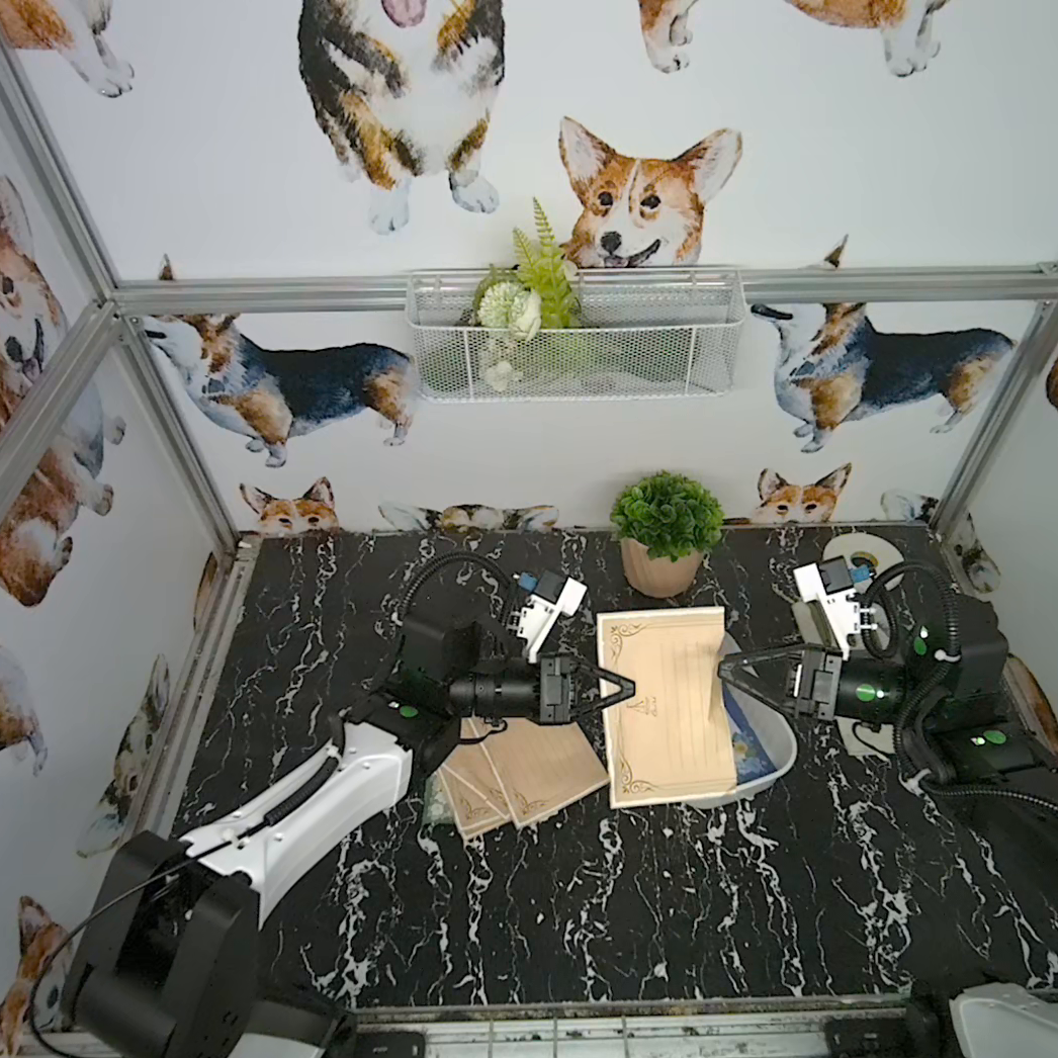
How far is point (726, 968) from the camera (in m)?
0.818
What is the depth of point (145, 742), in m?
1.028
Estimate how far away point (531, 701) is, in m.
0.692
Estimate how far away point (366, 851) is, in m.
0.902
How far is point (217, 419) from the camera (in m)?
1.100
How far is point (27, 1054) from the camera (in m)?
0.774
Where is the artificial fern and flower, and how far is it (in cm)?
(512, 307), 83.7 cm
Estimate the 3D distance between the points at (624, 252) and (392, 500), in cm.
53.1
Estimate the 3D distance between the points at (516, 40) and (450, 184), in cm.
15.8
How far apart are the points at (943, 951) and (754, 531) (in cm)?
66.2
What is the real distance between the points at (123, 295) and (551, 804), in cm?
81.8
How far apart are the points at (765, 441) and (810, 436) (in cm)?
7.1
